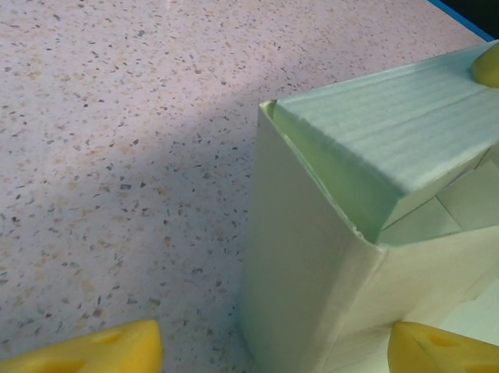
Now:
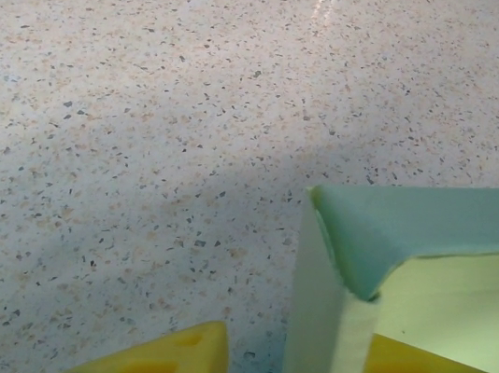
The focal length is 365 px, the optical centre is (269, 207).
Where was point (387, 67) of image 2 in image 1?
[257, 27]
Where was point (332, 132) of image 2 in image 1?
[223, 83]
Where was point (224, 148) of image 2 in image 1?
[126, 101]
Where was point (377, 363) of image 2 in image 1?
on the gripper
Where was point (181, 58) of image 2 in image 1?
[56, 17]
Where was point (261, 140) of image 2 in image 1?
[160, 92]
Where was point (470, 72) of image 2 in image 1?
[324, 31]
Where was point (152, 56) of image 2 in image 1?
[21, 14]
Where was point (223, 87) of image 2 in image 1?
[110, 45]
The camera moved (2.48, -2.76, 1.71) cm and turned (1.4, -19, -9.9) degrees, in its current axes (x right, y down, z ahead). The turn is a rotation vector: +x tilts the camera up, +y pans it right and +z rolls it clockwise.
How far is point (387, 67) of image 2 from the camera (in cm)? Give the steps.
Same point in image 1: (257, 27)
Lens distortion: small
Corrected for the turn = (257, 27) rotated by (-1.4, 19, 9.9) degrees = (413, 39)
Parallax in y = 39 - 67 = -28 px
Pixels from centre = 39 - 207 = -168 px
Depth = (focal length · move down - pixels from centre · move ahead) / parallax = (365 · (-2.76) - (-168) · 1.71) / (-28) = (-1007.4 - (-287.28)) / (-28) = -720.12 / (-28) = 25.7 cm
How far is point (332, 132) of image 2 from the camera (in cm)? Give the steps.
Same point in image 1: (223, 83)
Lens distortion: small
Corrected for the turn = (223, 83) rotated by (-1.4, 19, 9.9) degrees = (367, 95)
Parallax in y = 95 - 132 = -37 px
Pixels from centre = 95 - 207 = -112 px
Depth = (focal length · move down - pixels from centre · move ahead) / parallax = (365 · (-2.76) - (-112) · 1.71) / (-37) = (-1007.4 - (-191.52)) / (-37) = -815.88 / (-37) = 22.1 cm
